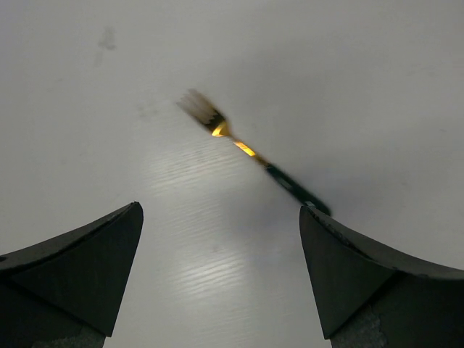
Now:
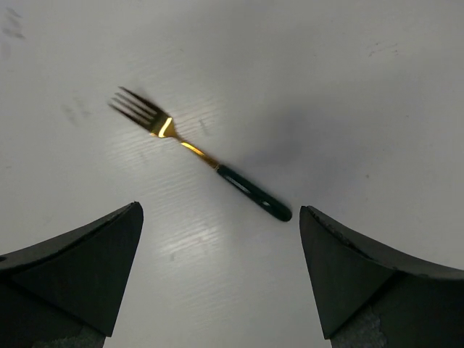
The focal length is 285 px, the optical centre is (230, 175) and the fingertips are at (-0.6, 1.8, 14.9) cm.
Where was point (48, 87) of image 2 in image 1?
[127, 88]
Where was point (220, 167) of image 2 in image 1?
[268, 165]
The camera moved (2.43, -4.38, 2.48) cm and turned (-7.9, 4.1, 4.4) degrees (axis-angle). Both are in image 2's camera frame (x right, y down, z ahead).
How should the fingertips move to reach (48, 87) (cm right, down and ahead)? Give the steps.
In image 1: (127, 88)
Lens distortion: small
With the camera's turn undone = (127, 88) rotated by (7.9, -4.1, -4.4) degrees = (88, 49)
Shift in x = 88 - 48 = 40 px
Pixels from centre = 88 - 230 = -142 px
Depth = (focal length * move right - pixels from centre * move ahead) / shift = (285 * 2.43 - (-142) * 2.48) / 40 = (692.55 - (-352.16)) / 40 = 1044.71 / 40 = 26.1 cm
Right of the camera: about -17.0 cm
Down from the camera: about -8.2 cm
Offset = (right, down, depth) - fingertips = (-17.0, -8.2, 26.1) - (-0.6, 1.8, 14.9) = (-16.4, -10.0, 11.2) cm
Between the fingers? no
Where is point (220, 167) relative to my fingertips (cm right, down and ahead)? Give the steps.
In image 1: (268, 165)
Lens distortion: small
With the camera's turn undone = (268, 165) rotated by (7.9, -4.1, -4.4) degrees = (245, 123)
Shift in y = 123 - 167 = -44 px
Pixels from centre = 123 - 175 = -52 px
Depth = (focal length * move down - pixels from centre * move ahead) / shift = (285 * (-4.38) - (-52) * 2.48) / (-44) = (-1248.3 - (-128.96)) / (-44) = -1119.34 / (-44) = 25.4 cm
Right of the camera = (x - centre x) * depth / focal length = (220 - 230) * 25.4 / 285 = -0.9 cm
Down from the camera = (y - centre y) * depth / focal length = (167 - 175) * 25.4 / 285 = -0.7 cm
Offset = (right, down, depth) - fingertips = (-0.9, -0.7, 25.4) - (-0.6, 1.8, 14.9) = (-0.3, -2.5, 10.5) cm
Between the fingers? no
